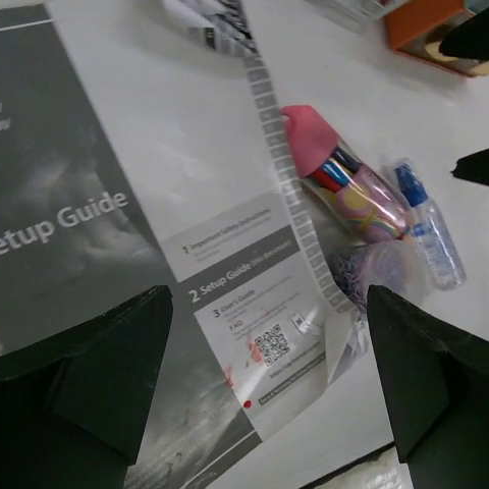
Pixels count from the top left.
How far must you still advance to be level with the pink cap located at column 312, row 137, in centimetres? approximately 14.2 cm
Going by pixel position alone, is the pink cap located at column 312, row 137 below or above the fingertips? above
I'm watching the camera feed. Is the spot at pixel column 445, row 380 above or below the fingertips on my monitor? below
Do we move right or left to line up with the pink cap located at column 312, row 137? right
